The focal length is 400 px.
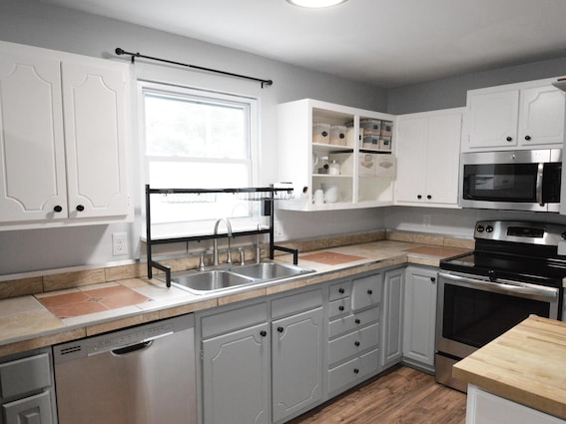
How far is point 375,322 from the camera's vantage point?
3.04m

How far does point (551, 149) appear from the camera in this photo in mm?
2681

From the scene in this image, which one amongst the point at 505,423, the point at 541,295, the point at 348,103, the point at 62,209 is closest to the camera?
the point at 505,423

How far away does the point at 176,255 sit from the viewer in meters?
2.57

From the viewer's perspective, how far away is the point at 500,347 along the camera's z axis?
138 centimetres

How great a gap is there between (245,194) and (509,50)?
214 cm

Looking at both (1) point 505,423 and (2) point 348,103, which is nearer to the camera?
(1) point 505,423

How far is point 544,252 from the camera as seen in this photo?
2.91m

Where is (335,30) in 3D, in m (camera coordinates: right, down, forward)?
(0.32, -1.10, 2.43)

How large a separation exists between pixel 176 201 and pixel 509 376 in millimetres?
2040

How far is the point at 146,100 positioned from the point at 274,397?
1951 mm

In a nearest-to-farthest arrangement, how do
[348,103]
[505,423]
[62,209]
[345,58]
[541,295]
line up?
[505,423] < [62,209] < [541,295] < [345,58] < [348,103]

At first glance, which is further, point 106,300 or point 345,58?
point 345,58

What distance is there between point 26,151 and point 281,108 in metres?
1.77

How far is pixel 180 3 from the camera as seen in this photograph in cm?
205

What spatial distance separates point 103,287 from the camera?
220cm

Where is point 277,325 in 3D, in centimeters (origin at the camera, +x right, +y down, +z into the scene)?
(-3, 67, 236)

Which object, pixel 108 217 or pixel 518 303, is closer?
pixel 108 217

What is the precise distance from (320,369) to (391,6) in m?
2.20

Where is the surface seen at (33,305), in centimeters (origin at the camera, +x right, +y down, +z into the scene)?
(-115, 43, 189)

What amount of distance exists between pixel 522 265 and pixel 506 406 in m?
1.95

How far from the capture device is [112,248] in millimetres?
2346

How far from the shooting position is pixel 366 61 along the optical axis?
10.1 ft
